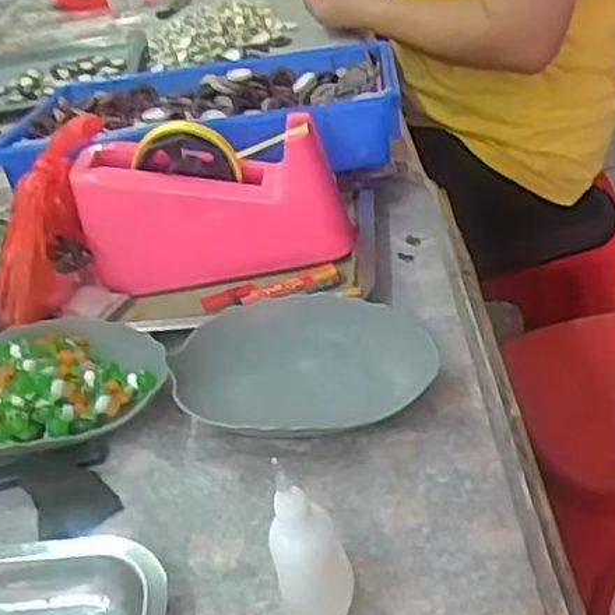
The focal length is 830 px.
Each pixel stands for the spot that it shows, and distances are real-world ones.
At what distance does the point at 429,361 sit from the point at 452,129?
0.618 m

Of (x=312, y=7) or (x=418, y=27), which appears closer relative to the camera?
(x=418, y=27)

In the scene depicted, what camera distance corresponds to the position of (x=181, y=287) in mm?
647

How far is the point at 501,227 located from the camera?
3.654 feet

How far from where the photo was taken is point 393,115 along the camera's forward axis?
0.688m

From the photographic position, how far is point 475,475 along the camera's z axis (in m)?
0.459

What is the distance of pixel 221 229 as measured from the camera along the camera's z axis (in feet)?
2.044

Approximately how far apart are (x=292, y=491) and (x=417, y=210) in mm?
377

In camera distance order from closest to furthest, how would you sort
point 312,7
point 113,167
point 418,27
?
point 113,167 → point 418,27 → point 312,7

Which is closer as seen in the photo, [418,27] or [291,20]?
[418,27]

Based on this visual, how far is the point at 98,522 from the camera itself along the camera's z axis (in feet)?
1.549

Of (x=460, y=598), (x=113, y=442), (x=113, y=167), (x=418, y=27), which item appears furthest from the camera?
(x=418, y=27)

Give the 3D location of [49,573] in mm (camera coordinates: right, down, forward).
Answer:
(-135, 140, 430)

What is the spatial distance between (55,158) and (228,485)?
0.293 meters

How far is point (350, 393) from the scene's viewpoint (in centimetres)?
52.8

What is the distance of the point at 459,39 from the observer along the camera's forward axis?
946mm

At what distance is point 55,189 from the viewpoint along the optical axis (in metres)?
0.622

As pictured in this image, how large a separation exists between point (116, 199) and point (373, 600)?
1.139 ft

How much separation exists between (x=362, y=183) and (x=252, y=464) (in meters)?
0.298

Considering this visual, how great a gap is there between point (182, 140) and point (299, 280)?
133 mm

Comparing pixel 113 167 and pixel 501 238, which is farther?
pixel 501 238

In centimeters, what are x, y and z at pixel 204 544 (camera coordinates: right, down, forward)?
(-5.6, 12.9, 45.0)

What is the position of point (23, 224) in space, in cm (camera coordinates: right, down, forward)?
(-20.6, -6.0, 59.9)
